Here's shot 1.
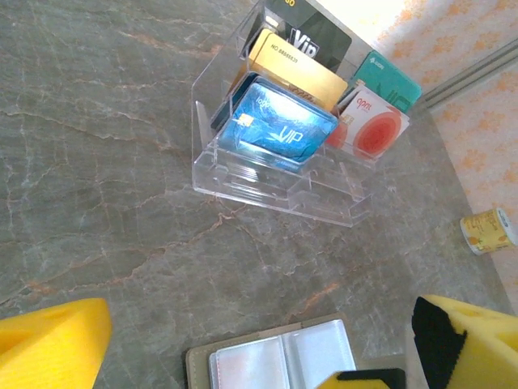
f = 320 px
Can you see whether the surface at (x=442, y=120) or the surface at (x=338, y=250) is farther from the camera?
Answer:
The surface at (x=442, y=120)
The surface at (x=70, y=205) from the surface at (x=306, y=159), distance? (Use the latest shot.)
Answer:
~18.1 cm
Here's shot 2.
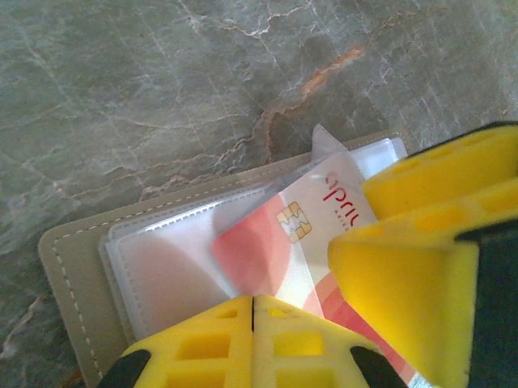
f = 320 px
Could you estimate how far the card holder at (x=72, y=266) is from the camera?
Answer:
~8.1 cm
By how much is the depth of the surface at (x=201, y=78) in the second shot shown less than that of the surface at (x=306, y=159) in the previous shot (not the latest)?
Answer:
16.7 cm
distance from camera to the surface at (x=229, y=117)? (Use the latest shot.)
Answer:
~11.2 cm
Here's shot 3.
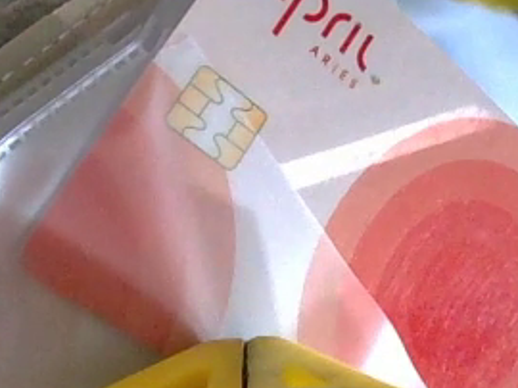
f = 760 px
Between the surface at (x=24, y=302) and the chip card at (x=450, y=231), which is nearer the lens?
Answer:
The surface at (x=24, y=302)
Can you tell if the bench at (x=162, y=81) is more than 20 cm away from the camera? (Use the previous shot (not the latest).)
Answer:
Nope
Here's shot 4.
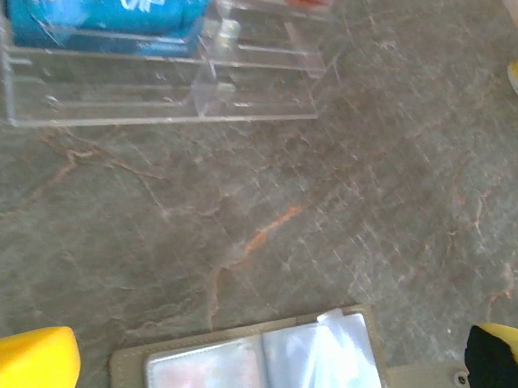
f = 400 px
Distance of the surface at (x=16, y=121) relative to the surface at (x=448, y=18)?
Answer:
~48.8 cm
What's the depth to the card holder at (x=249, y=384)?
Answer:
~19.4 cm
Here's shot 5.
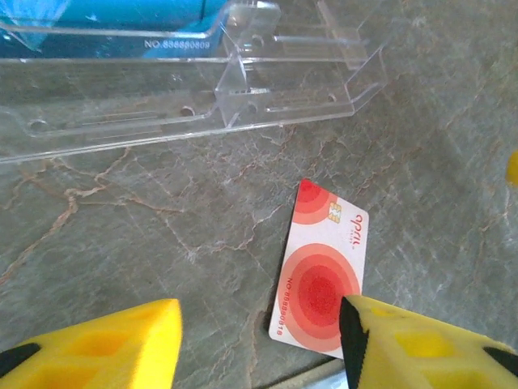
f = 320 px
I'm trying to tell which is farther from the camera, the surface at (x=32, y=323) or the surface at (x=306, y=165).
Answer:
The surface at (x=306, y=165)
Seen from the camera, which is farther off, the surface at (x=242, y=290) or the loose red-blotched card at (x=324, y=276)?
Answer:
The loose red-blotched card at (x=324, y=276)
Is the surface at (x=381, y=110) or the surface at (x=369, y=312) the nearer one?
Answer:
The surface at (x=369, y=312)
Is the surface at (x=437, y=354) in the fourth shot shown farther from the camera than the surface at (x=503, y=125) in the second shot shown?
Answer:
Yep
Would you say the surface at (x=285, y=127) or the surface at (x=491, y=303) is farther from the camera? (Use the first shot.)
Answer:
The surface at (x=491, y=303)
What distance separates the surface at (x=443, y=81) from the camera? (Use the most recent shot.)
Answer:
~28.2 cm
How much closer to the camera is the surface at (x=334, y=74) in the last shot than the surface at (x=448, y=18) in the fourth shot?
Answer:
26.7 cm
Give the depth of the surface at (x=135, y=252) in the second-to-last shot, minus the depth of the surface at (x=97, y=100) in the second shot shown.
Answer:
10.6 cm
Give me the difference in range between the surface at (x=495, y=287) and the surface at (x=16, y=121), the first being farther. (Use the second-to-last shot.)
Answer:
~14.7 cm
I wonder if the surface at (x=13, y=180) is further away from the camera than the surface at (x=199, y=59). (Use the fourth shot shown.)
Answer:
Nope
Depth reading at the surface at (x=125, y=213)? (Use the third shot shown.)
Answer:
~8.9 cm
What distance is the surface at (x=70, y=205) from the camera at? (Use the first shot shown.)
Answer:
~17.9 cm
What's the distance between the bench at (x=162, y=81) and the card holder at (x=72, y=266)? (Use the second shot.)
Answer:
~6.0 cm
